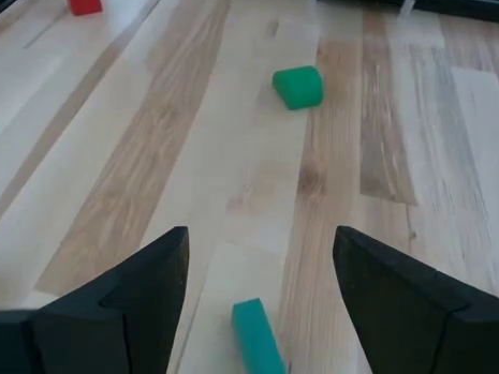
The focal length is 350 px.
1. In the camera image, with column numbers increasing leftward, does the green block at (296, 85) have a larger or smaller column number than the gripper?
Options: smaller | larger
smaller
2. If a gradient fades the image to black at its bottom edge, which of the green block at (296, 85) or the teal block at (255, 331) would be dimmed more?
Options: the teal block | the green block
the teal block
